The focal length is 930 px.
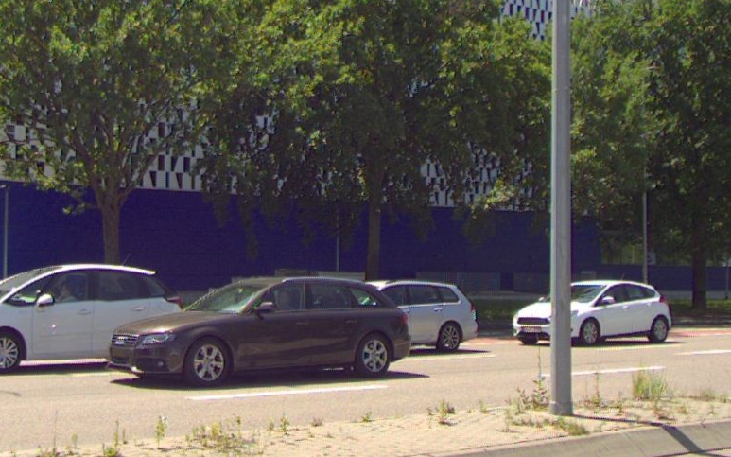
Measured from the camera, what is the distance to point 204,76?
1070 inches

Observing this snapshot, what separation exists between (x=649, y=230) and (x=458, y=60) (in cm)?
1886

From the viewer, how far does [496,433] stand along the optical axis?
698 cm

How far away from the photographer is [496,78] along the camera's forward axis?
3016cm

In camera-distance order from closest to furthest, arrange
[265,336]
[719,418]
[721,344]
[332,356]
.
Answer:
[719,418] < [265,336] < [332,356] < [721,344]

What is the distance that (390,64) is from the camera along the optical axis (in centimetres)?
3020

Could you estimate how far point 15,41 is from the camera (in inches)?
884

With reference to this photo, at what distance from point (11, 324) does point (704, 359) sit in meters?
11.0

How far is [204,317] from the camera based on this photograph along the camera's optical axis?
11737mm

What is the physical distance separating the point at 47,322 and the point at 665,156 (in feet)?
115

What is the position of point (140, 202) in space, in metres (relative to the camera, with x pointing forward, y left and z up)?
(43.12, 10.63, 1.17)

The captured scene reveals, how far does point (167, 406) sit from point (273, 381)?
265cm

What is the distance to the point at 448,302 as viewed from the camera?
64.9ft

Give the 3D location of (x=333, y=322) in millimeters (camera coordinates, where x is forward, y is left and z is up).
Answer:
(13230, 477, -1264)

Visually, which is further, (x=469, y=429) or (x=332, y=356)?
(x=332, y=356)

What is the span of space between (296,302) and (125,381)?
285 cm

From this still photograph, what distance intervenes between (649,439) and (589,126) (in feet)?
104

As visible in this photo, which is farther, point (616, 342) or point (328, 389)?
point (616, 342)

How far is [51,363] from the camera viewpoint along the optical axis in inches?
529

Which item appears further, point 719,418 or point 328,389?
point 328,389

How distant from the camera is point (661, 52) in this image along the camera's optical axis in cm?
4513

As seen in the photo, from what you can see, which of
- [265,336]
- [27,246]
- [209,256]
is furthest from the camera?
[209,256]

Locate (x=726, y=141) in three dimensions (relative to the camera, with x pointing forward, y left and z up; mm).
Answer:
(42695, -14583, 3444)
